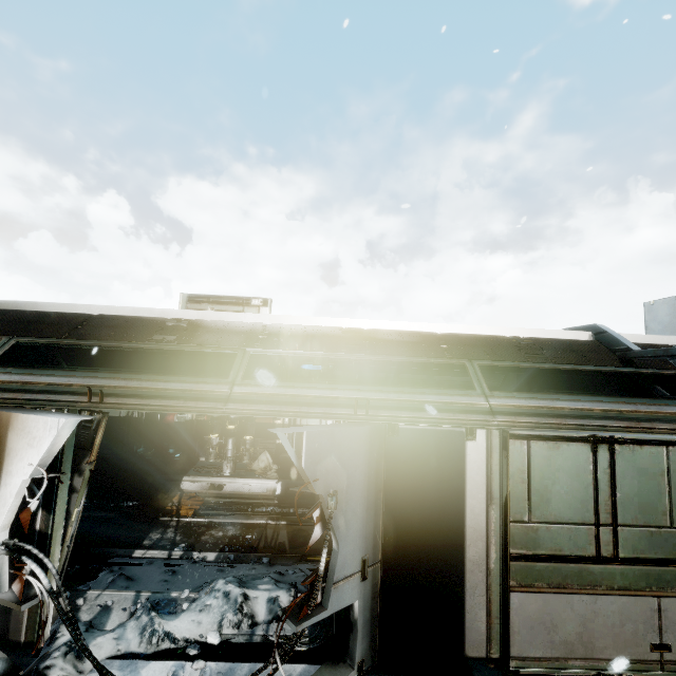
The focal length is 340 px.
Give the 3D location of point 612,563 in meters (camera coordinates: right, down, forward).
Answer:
(3.29, 2.71, 4.06)

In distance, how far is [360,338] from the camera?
683 cm

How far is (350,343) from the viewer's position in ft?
21.7

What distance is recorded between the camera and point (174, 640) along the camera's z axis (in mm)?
4012

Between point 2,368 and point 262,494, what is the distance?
7149 mm

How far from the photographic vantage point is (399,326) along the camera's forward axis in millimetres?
7461

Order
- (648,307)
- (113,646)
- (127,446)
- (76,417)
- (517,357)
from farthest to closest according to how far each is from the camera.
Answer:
(648,307) → (127,446) → (517,357) → (113,646) → (76,417)

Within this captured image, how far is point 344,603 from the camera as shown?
363cm

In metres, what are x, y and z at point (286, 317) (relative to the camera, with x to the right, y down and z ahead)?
(-1.12, -0.45, 7.40)

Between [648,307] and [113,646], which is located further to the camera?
[648,307]

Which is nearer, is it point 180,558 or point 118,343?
point 118,343

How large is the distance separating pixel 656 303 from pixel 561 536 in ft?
47.3

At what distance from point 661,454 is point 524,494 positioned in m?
1.83

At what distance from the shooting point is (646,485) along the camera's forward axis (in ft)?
13.7

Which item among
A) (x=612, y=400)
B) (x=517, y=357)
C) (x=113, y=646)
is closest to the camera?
(x=113, y=646)

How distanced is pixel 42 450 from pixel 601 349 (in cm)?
928

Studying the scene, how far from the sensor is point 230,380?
4.81 metres

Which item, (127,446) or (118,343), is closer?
(118,343)

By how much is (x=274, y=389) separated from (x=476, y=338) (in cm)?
465

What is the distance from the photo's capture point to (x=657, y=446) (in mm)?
4230

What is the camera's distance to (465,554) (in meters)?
4.16

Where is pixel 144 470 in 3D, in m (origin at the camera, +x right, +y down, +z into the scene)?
(-6.07, 4.15, 10.59)

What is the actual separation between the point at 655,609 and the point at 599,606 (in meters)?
0.68
